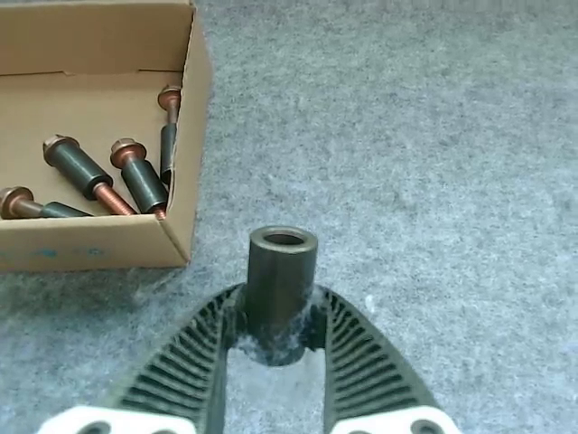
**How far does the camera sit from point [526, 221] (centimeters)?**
22.9

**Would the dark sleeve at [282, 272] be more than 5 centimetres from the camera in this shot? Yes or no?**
Yes.

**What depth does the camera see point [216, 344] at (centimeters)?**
9.9

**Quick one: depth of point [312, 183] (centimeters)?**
24.3

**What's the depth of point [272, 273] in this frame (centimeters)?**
10.6

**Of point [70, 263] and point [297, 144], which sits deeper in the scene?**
point [297, 144]

